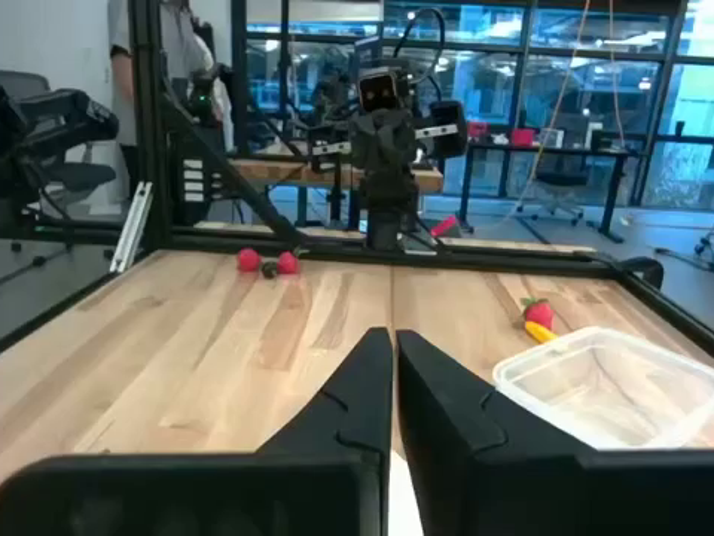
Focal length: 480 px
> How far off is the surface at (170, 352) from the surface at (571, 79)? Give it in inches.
184 inches
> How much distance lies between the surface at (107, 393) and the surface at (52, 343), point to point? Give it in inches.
5 inches
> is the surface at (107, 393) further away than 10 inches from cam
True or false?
true
